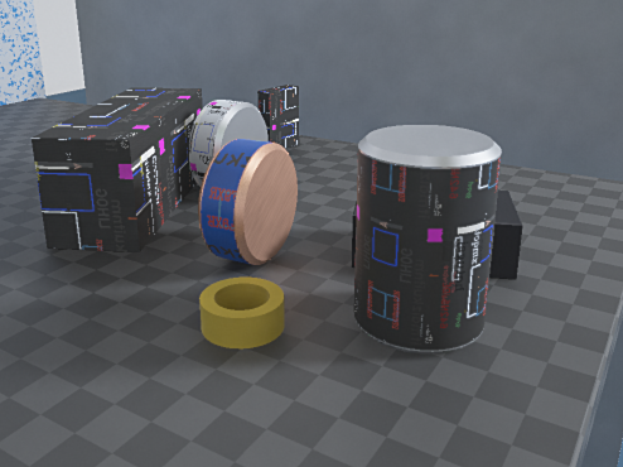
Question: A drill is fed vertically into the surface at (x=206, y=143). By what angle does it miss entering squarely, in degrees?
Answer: 70

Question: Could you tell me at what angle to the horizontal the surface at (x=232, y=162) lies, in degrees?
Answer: 33

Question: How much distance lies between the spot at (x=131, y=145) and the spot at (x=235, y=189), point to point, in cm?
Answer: 9.2

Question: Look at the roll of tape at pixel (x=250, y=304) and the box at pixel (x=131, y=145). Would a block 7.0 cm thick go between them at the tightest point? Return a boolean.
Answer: true

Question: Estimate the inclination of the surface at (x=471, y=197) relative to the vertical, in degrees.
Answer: 0

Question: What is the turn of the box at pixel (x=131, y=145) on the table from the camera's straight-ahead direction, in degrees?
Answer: 5

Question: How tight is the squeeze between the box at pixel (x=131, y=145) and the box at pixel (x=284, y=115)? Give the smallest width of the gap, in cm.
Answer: 9.2

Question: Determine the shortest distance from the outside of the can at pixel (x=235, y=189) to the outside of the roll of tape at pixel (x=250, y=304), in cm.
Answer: 2.9

